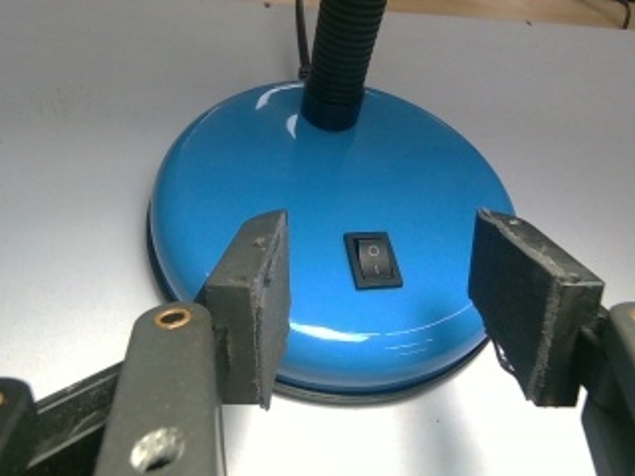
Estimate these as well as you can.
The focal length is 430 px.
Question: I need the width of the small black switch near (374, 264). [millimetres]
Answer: Around 15 mm.

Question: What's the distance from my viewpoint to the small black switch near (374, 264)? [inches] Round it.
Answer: Around 5 in.

